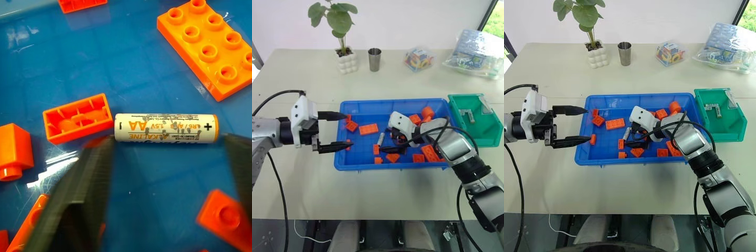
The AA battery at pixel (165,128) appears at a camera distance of 4 inches.
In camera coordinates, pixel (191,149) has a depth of 4 inches.
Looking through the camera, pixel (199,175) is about 4 inches away.
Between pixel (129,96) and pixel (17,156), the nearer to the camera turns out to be pixel (17,156).
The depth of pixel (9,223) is 4 inches.
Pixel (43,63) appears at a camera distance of 5 inches.
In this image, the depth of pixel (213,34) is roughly 5 inches.
